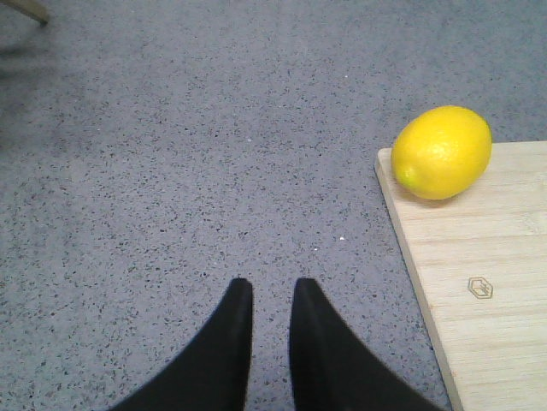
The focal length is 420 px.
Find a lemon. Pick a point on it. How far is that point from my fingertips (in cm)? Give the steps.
Where the fingertips would meet: at (272, 308), depth: about 11.6 cm
Lemon: at (441, 151), depth: about 30.1 cm
Forward = object depth - fingertip depth = 30.1 - 11.6 = 18.5 cm
Right of the fingertips: about 11.9 cm
Down from the fingertips: about -5.9 cm
Total distance = sqrt(forward^2 + right^2 + down^2) = sqrt(18.5^2 + 11.9^2 + (-5.9)^2) = 22.8 cm
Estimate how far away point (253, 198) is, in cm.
36.4
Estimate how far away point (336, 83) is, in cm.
46.5
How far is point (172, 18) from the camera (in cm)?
53.8
